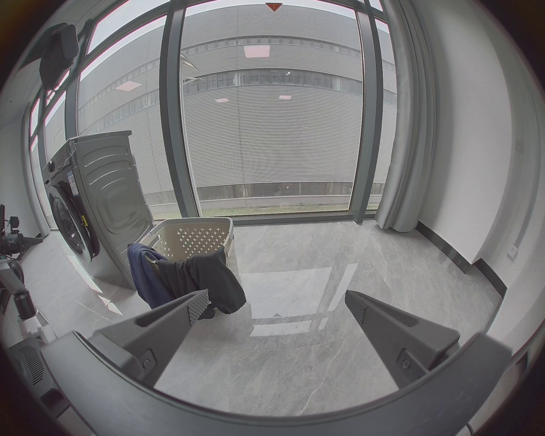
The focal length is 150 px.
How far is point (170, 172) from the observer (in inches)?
35.82

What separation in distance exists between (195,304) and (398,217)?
1.43 m

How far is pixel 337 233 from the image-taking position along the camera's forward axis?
1.11 meters

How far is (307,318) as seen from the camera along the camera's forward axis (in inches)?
21.79

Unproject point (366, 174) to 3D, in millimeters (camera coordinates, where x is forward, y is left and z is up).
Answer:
(1037, -742, 349)

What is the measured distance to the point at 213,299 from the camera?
0.44m

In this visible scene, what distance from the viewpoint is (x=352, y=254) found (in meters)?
0.89

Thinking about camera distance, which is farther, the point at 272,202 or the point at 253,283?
the point at 272,202

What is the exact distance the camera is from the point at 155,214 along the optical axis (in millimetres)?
1206

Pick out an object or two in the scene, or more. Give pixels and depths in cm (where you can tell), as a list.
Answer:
- grey curtain (406, 142)
- navy garment (142, 273): 39.6 cm
- beige laundry basket (195, 235): 66.4 cm
- grey washing machine (97, 193)
- black garment (204, 275): 41.1 cm

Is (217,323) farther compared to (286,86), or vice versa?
(286,86)

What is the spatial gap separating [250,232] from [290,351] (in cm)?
85.2

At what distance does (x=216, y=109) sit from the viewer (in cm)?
87.9

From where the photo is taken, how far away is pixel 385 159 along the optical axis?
41.53 inches

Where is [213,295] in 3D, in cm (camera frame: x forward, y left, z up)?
(42.7, 19.2, -25.1)

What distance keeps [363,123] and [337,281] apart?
3.897ft

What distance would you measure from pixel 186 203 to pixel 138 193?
1.292ft

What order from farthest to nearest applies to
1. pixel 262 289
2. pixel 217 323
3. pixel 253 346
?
pixel 262 289 > pixel 217 323 > pixel 253 346
